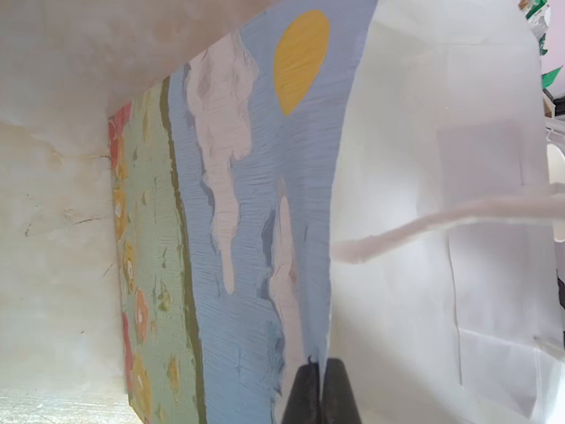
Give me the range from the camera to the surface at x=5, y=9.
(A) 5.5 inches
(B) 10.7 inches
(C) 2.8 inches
B

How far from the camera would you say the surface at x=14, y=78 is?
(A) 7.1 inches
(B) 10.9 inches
B

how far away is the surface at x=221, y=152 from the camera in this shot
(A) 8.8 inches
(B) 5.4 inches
B

